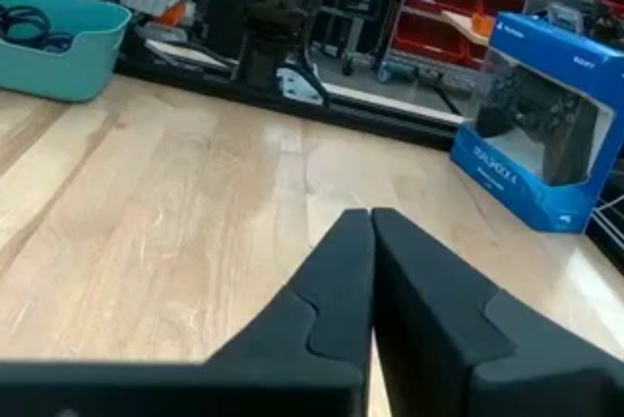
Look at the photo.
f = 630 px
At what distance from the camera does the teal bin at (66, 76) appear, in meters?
0.580 meters
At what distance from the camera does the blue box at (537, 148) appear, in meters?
0.618 meters
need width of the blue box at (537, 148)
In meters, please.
0.153 meters
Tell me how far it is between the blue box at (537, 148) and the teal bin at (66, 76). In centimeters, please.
45.6 centimeters
